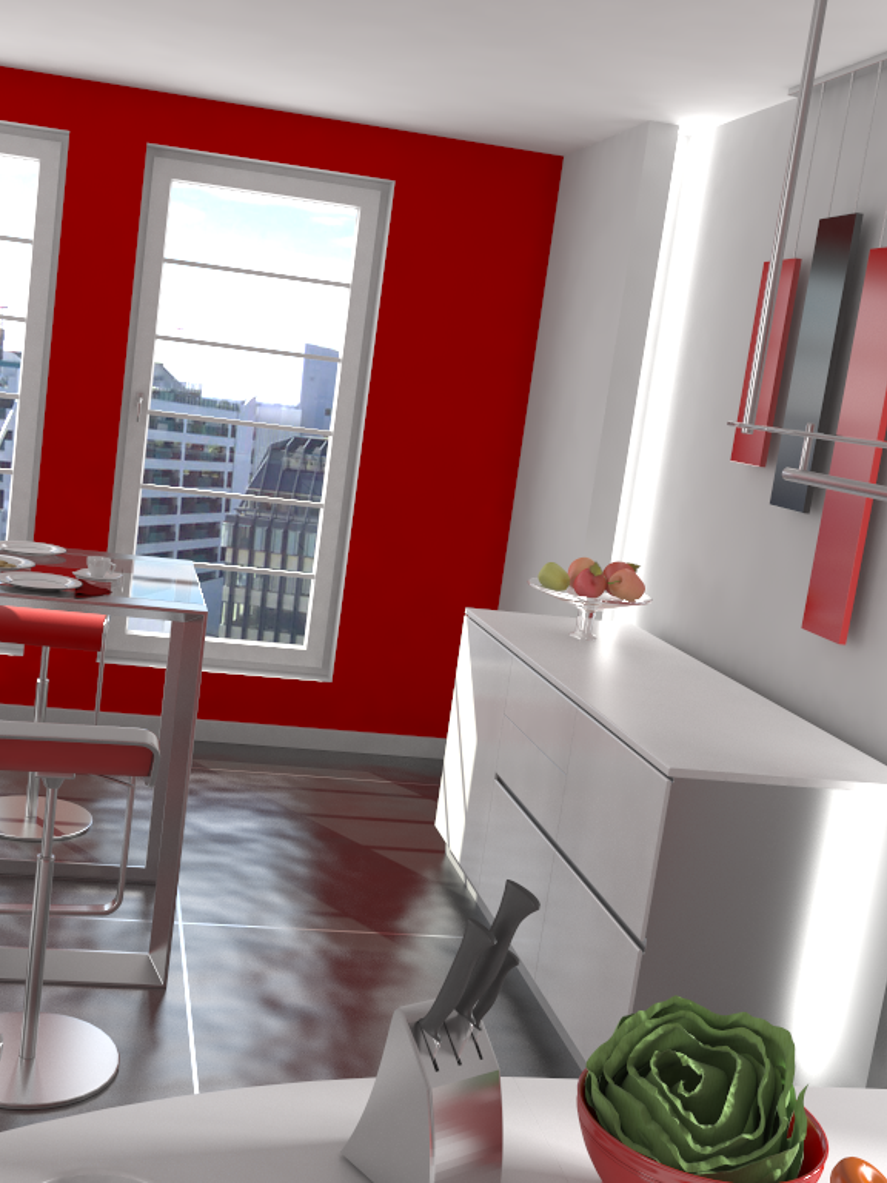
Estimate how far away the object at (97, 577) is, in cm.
364.1
